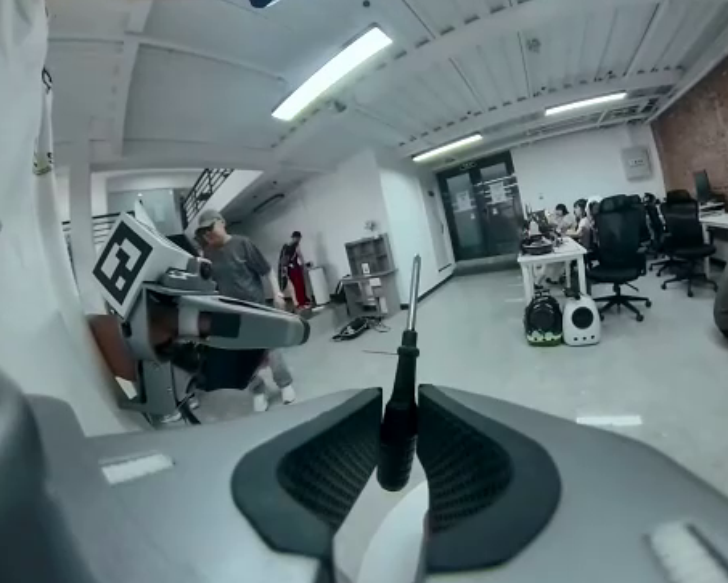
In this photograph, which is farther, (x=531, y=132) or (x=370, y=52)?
(x=531, y=132)

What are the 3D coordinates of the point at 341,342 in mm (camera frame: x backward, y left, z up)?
(-3359, 315, -706)

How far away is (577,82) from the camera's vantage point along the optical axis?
187.1cm

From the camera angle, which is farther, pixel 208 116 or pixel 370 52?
pixel 208 116

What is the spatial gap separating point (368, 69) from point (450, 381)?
9.940ft

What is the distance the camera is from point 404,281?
406.7cm

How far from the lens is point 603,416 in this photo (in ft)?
3.00

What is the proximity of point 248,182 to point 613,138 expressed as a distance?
689.3 centimetres

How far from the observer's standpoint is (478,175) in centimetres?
465.3

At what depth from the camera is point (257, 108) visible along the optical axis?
215.7 cm

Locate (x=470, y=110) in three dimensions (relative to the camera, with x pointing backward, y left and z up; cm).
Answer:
(-285.0, -152.5, 273.8)

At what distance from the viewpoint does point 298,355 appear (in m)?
3.28

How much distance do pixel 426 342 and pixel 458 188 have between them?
158.75 inches

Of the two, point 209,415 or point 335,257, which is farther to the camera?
point 335,257

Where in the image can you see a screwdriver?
(397, 411)

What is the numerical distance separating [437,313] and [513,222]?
3013 mm

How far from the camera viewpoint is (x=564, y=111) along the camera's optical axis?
2.53 m

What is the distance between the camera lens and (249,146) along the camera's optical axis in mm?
2914
